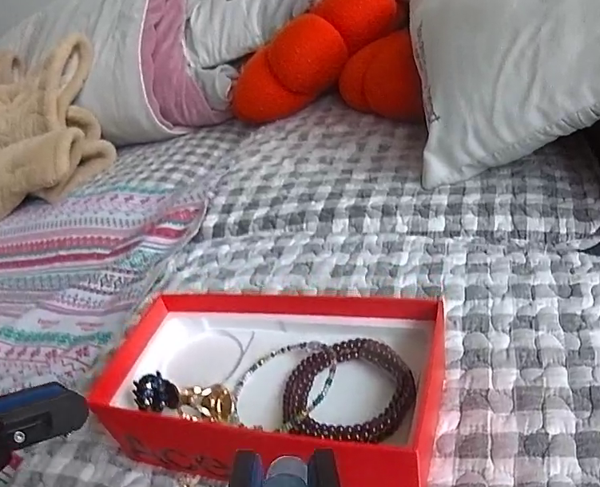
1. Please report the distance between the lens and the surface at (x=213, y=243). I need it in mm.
480
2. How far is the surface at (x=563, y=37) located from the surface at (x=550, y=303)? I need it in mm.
230
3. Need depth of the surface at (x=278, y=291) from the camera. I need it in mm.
381
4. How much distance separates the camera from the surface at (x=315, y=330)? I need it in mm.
273
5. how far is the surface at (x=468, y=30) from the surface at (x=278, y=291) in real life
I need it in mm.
311
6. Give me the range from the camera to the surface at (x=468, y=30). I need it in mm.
429
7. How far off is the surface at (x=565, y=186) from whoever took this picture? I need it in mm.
443
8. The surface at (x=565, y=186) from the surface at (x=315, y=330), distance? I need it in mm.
329
